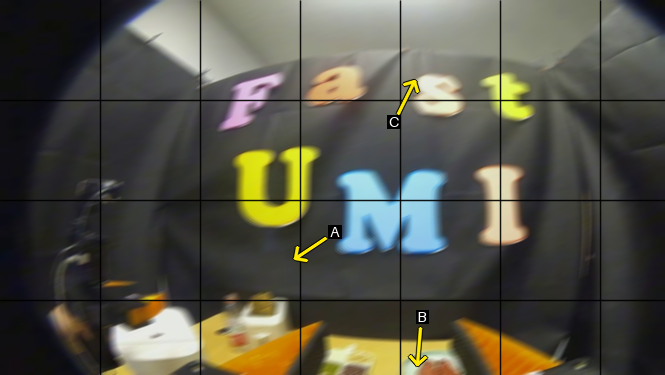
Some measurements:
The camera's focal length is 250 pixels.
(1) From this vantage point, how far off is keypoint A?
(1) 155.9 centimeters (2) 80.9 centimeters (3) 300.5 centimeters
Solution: (2)
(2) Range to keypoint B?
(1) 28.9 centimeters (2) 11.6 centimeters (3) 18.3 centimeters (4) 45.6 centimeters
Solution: (4)
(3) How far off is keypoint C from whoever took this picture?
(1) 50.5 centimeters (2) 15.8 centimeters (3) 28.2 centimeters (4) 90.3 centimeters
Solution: (4)
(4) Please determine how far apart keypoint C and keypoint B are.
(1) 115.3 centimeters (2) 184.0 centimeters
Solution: (1)
